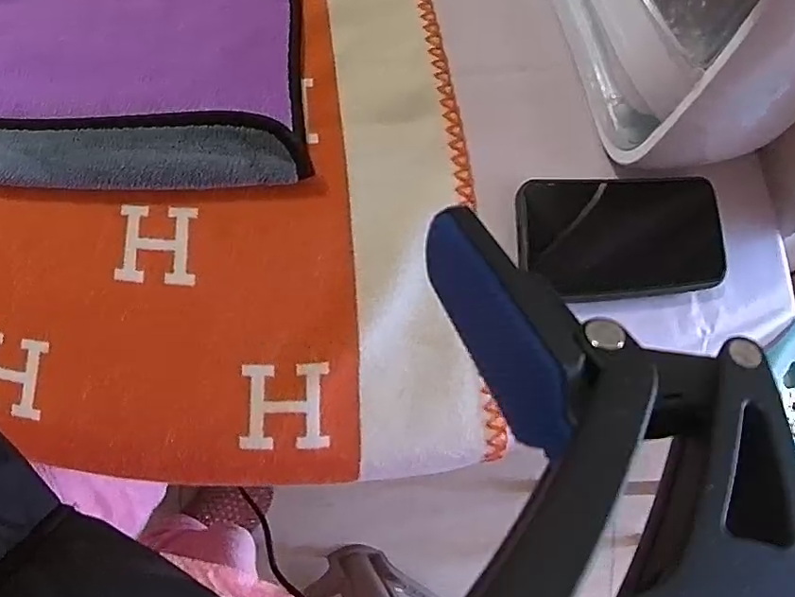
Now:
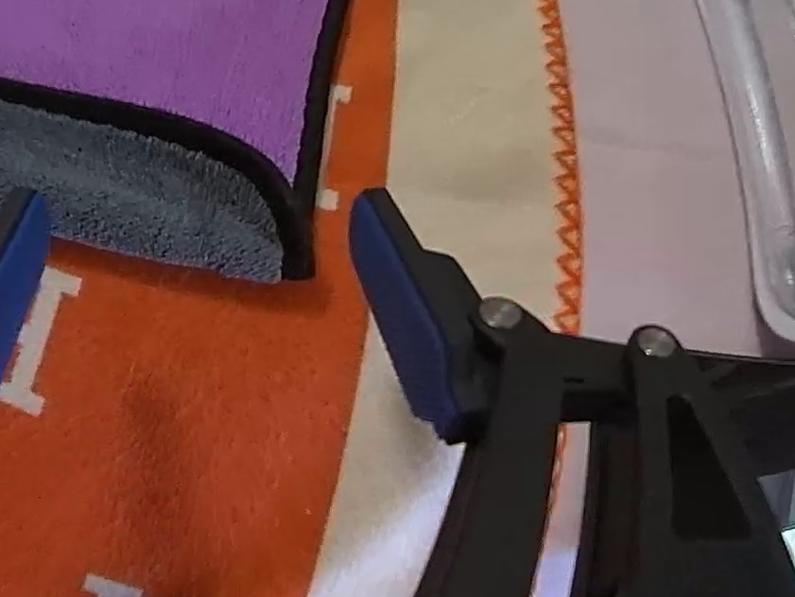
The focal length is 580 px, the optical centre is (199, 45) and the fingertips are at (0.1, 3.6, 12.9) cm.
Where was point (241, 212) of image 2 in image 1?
[270, 151]
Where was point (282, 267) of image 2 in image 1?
[297, 173]
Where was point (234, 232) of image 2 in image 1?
[268, 161]
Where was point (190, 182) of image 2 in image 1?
[240, 143]
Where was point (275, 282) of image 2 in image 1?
[295, 182]
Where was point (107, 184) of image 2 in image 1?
[198, 155]
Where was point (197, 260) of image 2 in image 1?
[253, 181]
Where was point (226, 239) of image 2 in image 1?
[265, 166]
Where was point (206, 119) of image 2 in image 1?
[240, 109]
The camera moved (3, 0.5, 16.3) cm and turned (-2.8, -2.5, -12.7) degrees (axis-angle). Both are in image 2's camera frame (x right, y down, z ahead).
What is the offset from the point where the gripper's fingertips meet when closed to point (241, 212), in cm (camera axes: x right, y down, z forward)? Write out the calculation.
Same point in image 1: (270, 151)
Lens distortion: small
Without the rotation = (270, 151) rotated by (2.8, 2.5, 12.7) degrees = (273, 138)
Disparity in y = 138 - 212 = -74 px
Pixels from centre = 138 - 45 = 93 px
Depth = (focal length * move down - pixels from centre * move ahead) / disparity = (580 * 0.5 - 93 * 16.3) / (-74) = (290 - 1515.9) / (-74) = -1225.9 / (-74) = 16.6 cm
Right of the camera: about 1.2 cm
Down from the camera: about 5.0 cm
From the fingertips = (right, down, depth) - fingertips = (1.2, 5.0, 16.6) - (0.1, 3.6, 12.9) = (1.1, 1.4, 3.7) cm
Between the fingers? no
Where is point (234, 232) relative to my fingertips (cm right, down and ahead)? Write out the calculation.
Same point in image 1: (268, 161)
Lens distortion: small
Without the rotation = (268, 161) rotated by (2.8, 2.5, 12.7) degrees = (269, 148)
Disparity in y = 148 - 232 = -84 px
Pixels from centre = 148 - 45 = 103 px
Depth = (focal length * move down - pixels from centre * move ahead) / disparity = (580 * 0.5 - 103 * 16.3) / (-84) = (290 - 1678.9) / (-84) = -1388.9 / (-84) = 16.5 cm
Right of the camera: about 1.1 cm
Down from the camera: about 5.5 cm
From the fingertips = (right, down, depth) - fingertips = (1.1, 5.5, 16.5) - (0.1, 3.6, 12.9) = (1.0, 1.9, 3.6) cm
Between the fingers? no
